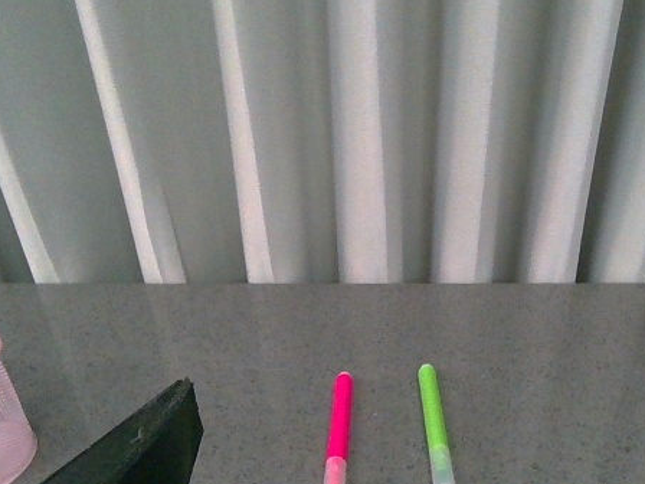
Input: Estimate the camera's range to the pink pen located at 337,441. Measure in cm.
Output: It's about 43.0 centimetres away.
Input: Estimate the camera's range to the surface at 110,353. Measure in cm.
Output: It's about 57.2 centimetres away.
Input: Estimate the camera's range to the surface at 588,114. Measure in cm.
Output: It's about 53.4 centimetres away.
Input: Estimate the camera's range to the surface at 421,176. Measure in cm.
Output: It's about 63.6 centimetres away.
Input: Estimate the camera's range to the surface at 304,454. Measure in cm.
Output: It's about 43.3 centimetres away.
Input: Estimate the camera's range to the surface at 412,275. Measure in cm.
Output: It's about 68.8 centimetres away.
